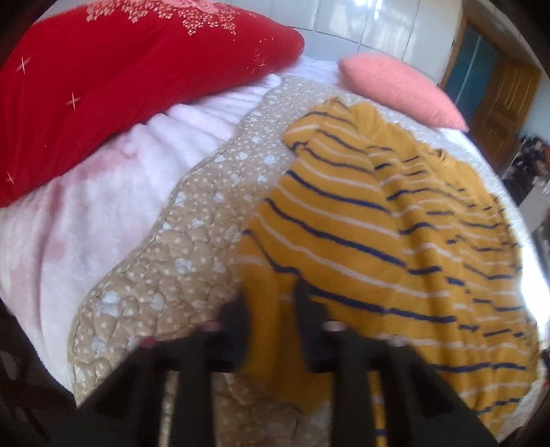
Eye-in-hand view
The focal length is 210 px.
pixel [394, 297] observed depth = 13.0cm.
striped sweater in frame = Yes.
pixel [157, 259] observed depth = 13.1cm.
